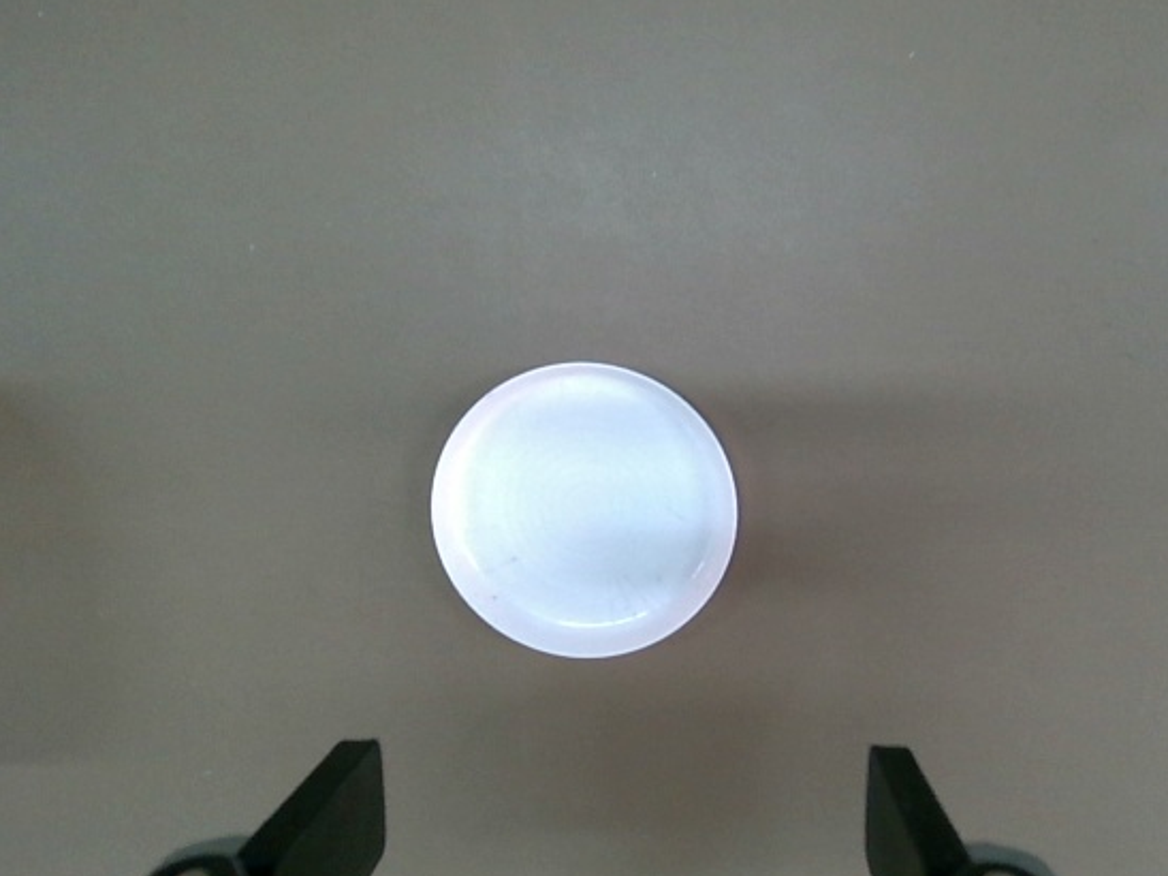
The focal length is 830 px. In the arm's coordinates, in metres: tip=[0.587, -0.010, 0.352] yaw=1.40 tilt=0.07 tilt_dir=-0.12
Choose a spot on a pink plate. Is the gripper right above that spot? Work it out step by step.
Pink plate: at (586, 509)
Where the gripper would land: (660, 457)
Error right in the picture ≈ -0.047 m
Error up in the picture ≈ -0.032 m
Picture right, in the arm's axes = (cos(yaw), sin(yaw)) = (cos(1.40), sin(1.40)) = (0.170, 0.985)
Picture up, in the arm's axes = (-sin(yaw), cos(yaw)) = (-0.985, 0.170)
Move = error right · picture right + error up · picture up = -0.047 · (0.170, 0.985) + (-0.032) · (-0.985, 0.170) = (0.024, -0.052) m
Goal = tip + move = (0.587, -0.010) + (0.024, -0.052) = (0.611, -0.062) m
Length of the move = √(0.024² + (-0.052)²) = 0.057 m
Lined up (within 0.02 m)? 0.057 ≥ 0.02, so no
